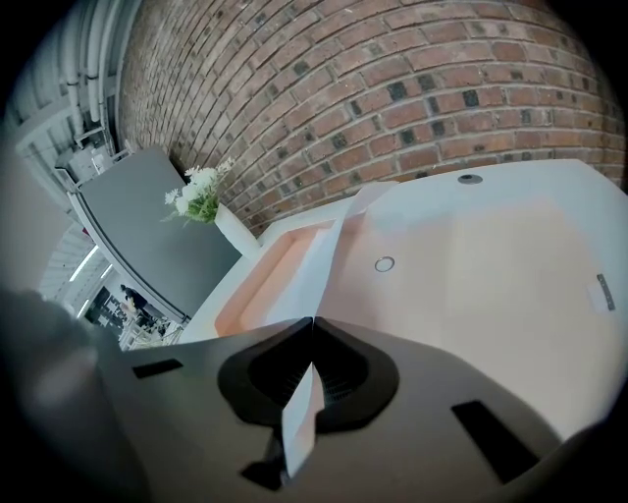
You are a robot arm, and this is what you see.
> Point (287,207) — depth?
roughly 23.9 inches
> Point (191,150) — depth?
roughly 21.5 inches
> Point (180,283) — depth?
roughly 22.5 inches
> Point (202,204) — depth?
roughly 12.9 inches
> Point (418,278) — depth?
roughly 6.3 inches
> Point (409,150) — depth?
roughly 12.3 inches
